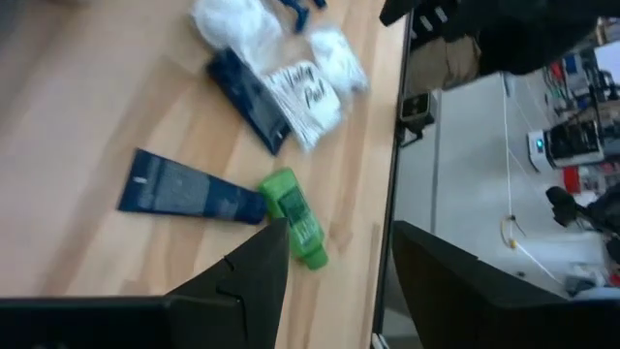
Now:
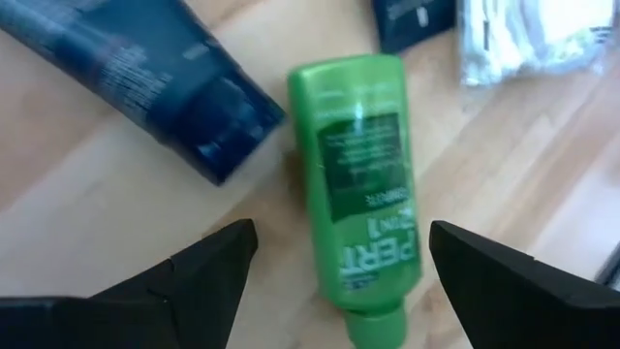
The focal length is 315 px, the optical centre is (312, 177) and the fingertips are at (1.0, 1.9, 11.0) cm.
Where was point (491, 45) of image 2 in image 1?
[306, 135]
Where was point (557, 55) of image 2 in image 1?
[328, 124]
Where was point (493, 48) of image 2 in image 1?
[307, 136]
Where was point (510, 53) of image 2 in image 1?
[313, 134]
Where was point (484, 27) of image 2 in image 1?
[301, 131]
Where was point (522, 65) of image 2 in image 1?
[319, 135]
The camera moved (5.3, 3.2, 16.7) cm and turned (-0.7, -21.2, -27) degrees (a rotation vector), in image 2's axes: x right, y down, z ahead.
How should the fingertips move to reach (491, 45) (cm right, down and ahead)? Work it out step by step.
In image 1: (306, 135)
Lens distortion: small
With the camera's turn undone = (306, 135) rotated by (0.7, 21.2, 27) degrees = (446, 159)
Disparity in y = 159 - 45 = 114 px
Pixels from centre = 159 - 177 = -18 px
Depth = (focal length * move down - pixels from centre * move ahead) / disparity = (315 * 3.2 - (-18) * 16.7) / 114 = (1008 - (-300.6)) / 114 = 1308.6 / 114 = 11.5 cm
Right of the camera = (x - centre x) * depth / focal length = (491 - 312) * 11.5 / 315 = 6.5 cm
Down from the camera = (y - centre y) * depth / focal length = (45 - 177) * 11.5 / 315 = -4.8 cm
From the fingertips = (right, down, depth) - fingertips = (6.5, -4.8, 11.5) - (1.0, 1.9, 11.0) = (5.5, -6.7, 0.5) cm
Between the fingers? no
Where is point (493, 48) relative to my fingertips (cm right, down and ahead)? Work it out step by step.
In image 1: (307, 136)
Lens distortion: small
With the camera's turn undone = (307, 136) rotated by (0.7, 21.2, 27) degrees = (446, 160)
Disparity in y = 160 - 48 = 112 px
Pixels from centre = 160 - 177 = -17 px
Depth = (focal length * move down - pixels from centre * move ahead) / disparity = (315 * 3.2 - (-17) * 16.7) / 112 = (1008 - (-283.9)) / 112 = 1291.9 / 112 = 11.5 cm
Right of the camera = (x - centre x) * depth / focal length = (493 - 312) * 11.5 / 315 = 6.6 cm
Down from the camera = (y - centre y) * depth / focal length = (48 - 177) * 11.5 / 315 = -4.7 cm
From the fingertips = (right, down, depth) - fingertips = (6.6, -4.7, 11.5) - (1.0, 1.9, 11.0) = (5.6, -6.6, 0.5) cm
Between the fingers? no
